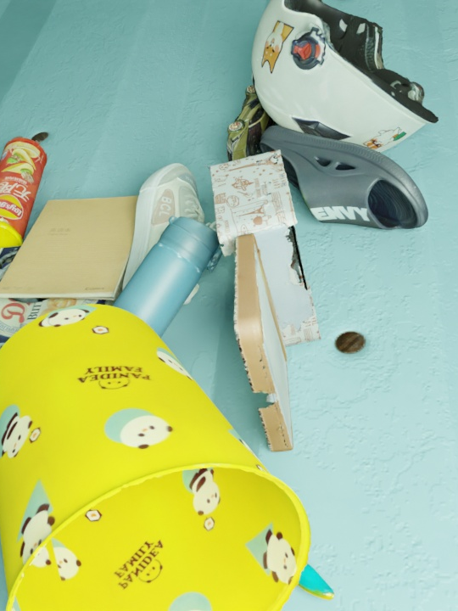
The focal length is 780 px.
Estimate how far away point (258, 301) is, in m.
0.723
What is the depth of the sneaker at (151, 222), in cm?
94.5
